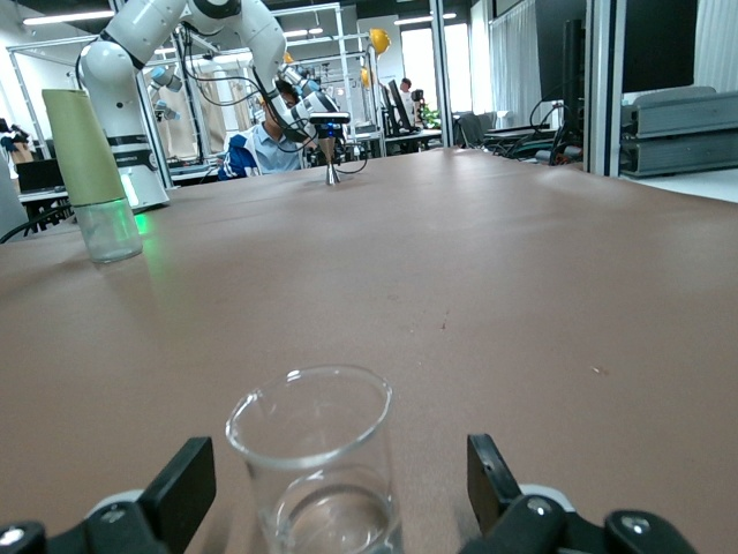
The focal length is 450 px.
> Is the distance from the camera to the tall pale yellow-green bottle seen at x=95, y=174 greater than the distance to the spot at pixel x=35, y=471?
Yes
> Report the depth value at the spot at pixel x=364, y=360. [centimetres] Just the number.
28.1
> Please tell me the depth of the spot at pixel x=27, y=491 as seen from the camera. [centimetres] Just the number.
20.6
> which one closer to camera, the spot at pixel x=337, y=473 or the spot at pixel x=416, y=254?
spot at pixel x=337, y=473
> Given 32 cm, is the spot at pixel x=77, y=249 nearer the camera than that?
No
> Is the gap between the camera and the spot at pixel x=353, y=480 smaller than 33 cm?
Yes
